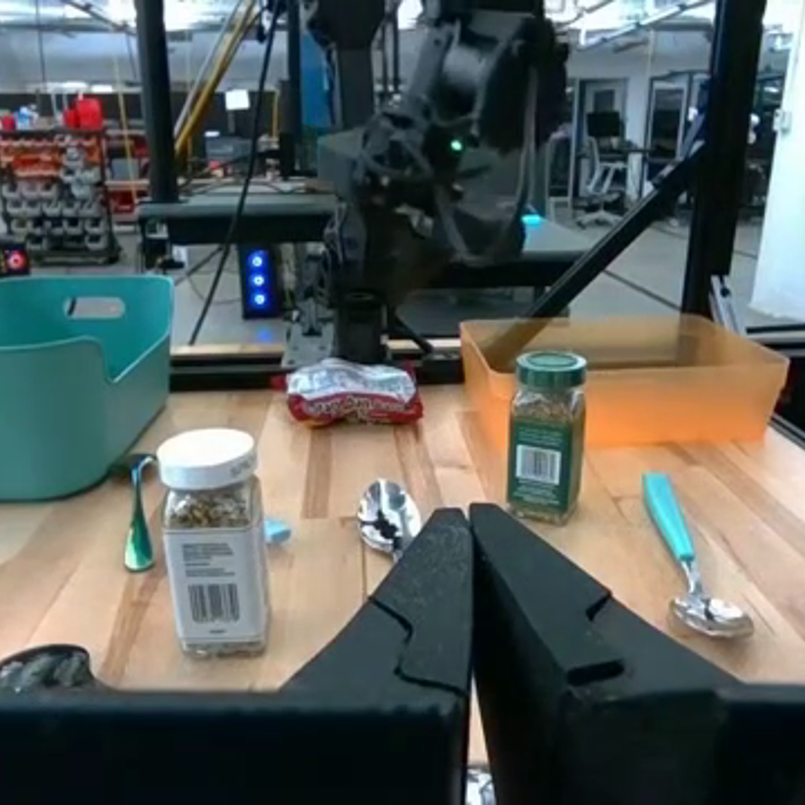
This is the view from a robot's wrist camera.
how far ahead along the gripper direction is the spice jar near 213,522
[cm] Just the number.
19.9
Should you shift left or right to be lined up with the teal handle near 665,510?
right
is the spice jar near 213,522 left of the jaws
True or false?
true
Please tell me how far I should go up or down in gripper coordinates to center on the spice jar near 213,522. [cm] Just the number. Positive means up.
-10.7
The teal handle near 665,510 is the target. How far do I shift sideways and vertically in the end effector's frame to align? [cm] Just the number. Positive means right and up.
16.2, -16.5
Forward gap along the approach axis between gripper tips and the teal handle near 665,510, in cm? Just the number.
32.1
